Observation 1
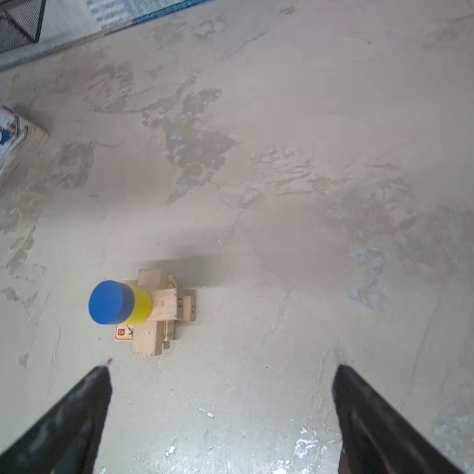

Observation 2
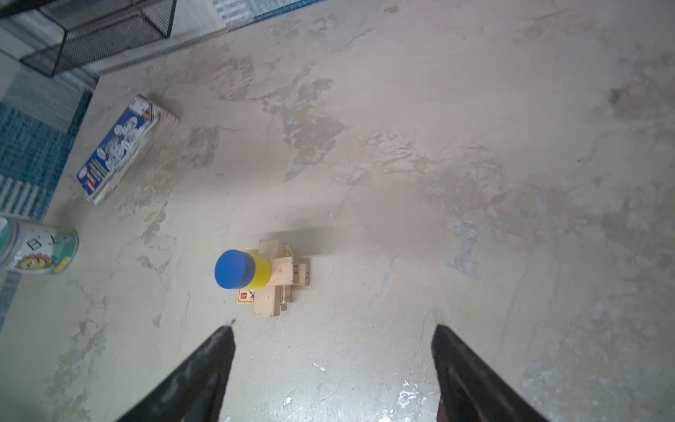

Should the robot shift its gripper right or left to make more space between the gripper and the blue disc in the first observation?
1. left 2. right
2. right
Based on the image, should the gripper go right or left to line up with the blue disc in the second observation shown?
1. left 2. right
1. left
